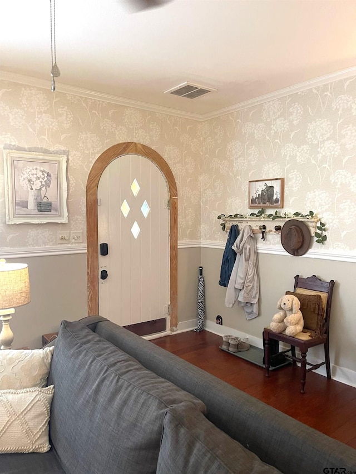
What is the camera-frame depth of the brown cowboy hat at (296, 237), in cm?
348.0
